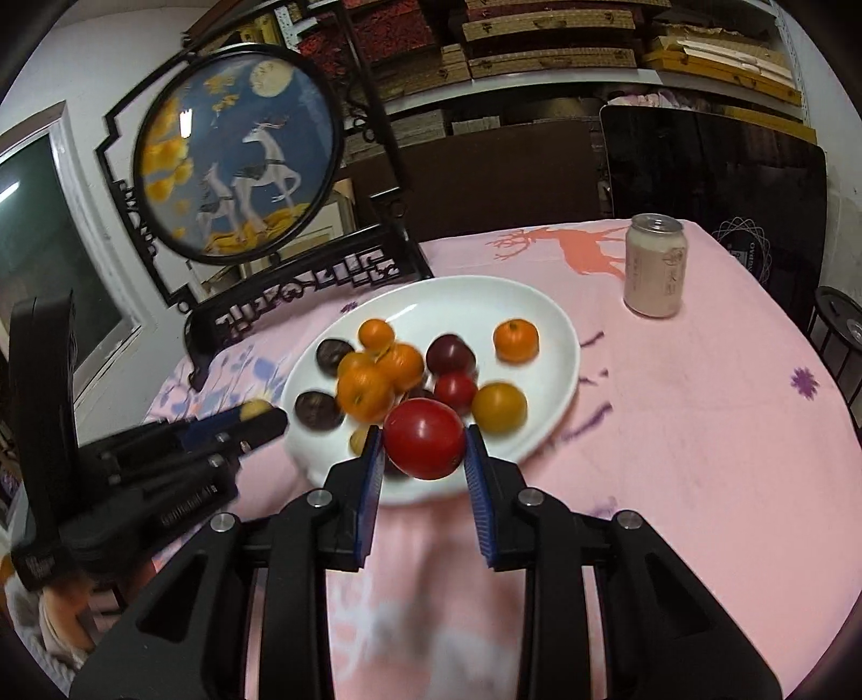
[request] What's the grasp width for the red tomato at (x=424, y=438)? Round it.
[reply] about 0.03 m
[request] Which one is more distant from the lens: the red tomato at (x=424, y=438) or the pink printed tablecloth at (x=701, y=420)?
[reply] the pink printed tablecloth
